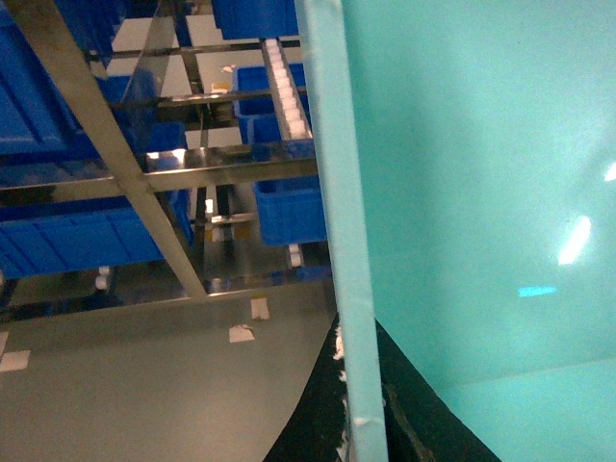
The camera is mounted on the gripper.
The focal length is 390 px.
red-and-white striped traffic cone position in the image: No red-and-white striped traffic cone visible.
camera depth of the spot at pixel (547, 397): 0.169 m.
